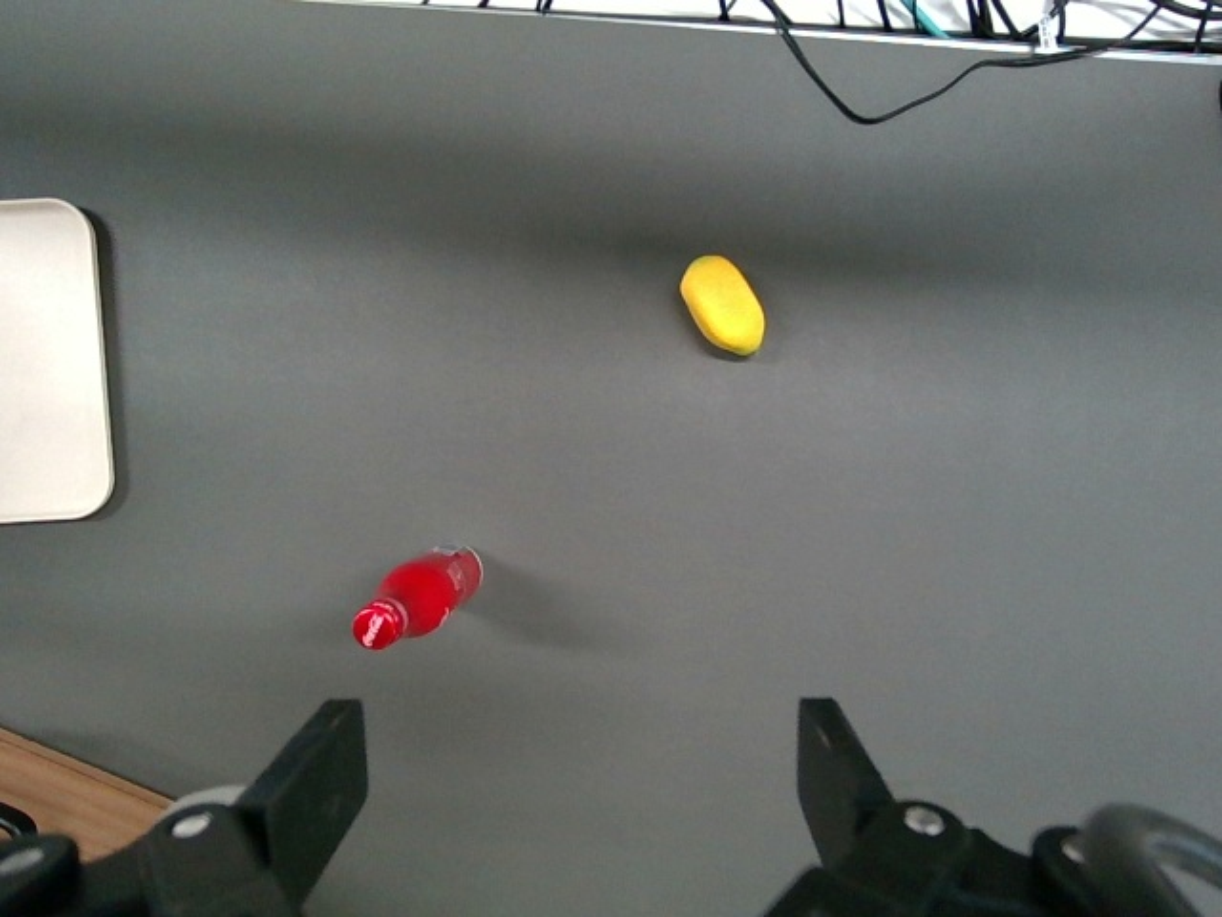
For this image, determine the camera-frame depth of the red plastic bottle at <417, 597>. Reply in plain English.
Depth: 511 mm.
